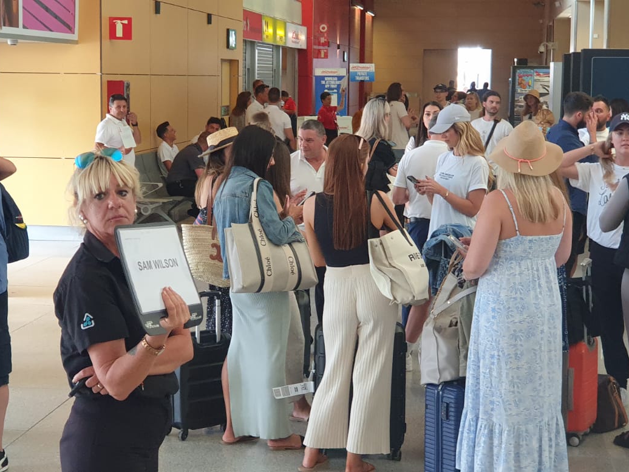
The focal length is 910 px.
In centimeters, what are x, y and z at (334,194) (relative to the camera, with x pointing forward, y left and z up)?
(394, -9, 18)

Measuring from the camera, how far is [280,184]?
14.2 feet

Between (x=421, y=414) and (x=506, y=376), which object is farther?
(x=421, y=414)

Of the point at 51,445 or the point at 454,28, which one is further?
the point at 454,28

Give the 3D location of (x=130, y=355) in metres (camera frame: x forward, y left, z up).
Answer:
(2.19, 0.45, -0.29)

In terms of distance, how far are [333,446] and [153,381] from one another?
1.93 metres

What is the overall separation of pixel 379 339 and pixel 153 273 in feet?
6.64

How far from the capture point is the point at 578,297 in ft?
14.5

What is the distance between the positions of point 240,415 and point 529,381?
1517mm

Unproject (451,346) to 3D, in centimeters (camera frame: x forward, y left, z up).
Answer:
(387, -58, -47)

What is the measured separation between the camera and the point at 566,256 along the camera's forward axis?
382 centimetres

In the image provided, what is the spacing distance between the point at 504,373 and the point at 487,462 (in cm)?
37

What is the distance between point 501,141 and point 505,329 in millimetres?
743

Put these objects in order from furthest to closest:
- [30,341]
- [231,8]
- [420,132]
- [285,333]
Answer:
1. [231,8]
2. [420,132]
3. [30,341]
4. [285,333]

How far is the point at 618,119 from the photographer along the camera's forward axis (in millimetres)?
4676

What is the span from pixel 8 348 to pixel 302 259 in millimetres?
1374

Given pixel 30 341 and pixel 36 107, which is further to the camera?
pixel 36 107

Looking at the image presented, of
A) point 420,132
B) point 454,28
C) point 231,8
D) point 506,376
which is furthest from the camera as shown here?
point 454,28

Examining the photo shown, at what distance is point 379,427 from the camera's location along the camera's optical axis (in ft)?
13.3

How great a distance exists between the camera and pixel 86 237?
2.31 m

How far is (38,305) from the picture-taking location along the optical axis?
7.35 meters

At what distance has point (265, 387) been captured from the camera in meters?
4.31

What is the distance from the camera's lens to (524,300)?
3528 millimetres
